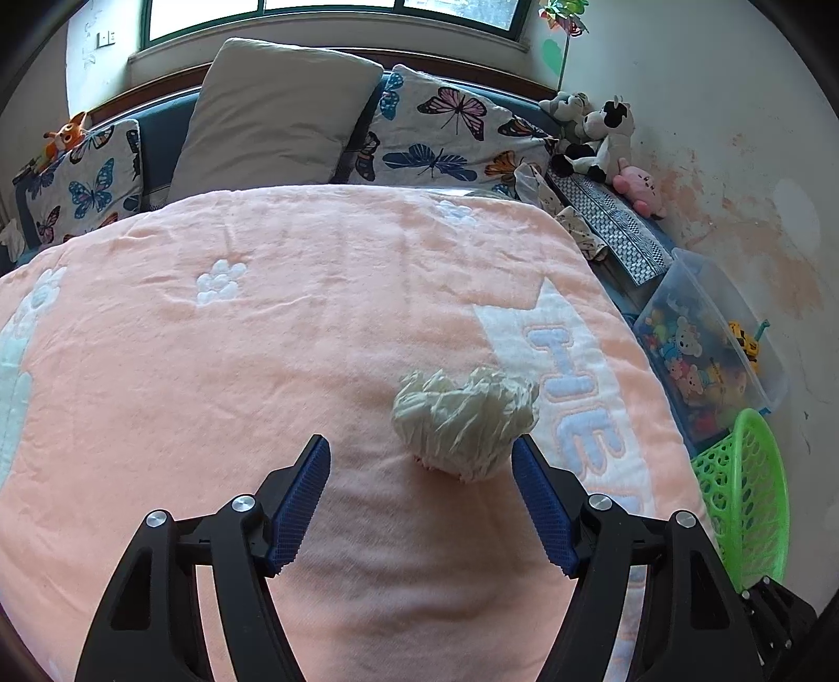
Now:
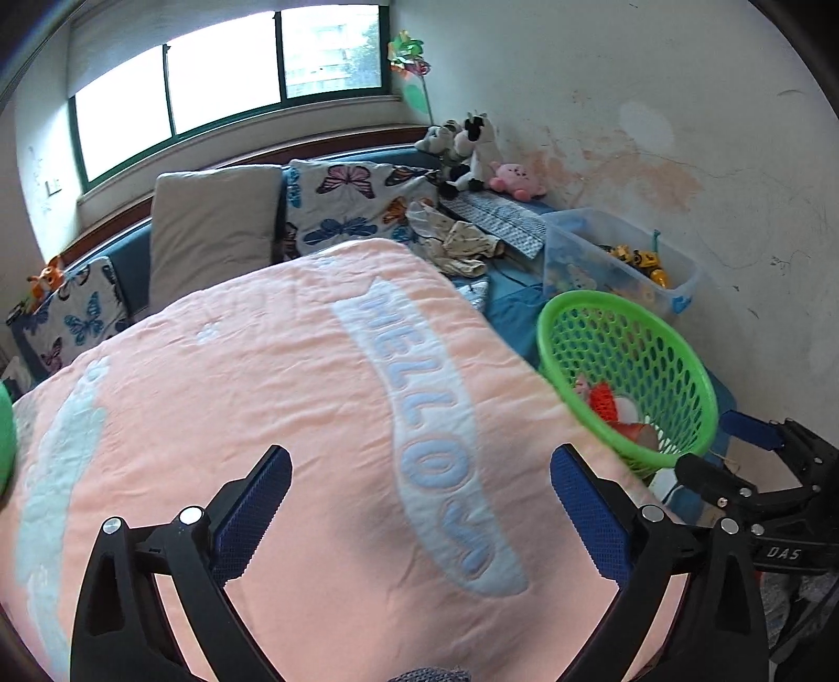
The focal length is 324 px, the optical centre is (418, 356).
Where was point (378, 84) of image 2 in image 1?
[506, 27]
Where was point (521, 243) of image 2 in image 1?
[630, 261]
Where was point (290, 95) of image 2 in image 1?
[406, 4]
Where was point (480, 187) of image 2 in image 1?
[600, 178]
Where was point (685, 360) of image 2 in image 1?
[778, 512]
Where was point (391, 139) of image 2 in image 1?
[509, 86]
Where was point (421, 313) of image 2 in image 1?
[619, 390]
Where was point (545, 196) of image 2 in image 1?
[662, 219]
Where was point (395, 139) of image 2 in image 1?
[513, 87]
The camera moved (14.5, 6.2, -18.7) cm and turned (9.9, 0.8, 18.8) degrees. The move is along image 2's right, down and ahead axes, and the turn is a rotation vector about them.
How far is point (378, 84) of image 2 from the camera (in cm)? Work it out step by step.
In image 1: (506, 27)
Lens distortion: too large to triangulate
Estimated depth ≈ 149.9 cm
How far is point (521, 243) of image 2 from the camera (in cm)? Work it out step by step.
In image 1: (630, 261)
Lens distortion: too large to triangulate
Estimated depth ≈ 96.6 cm
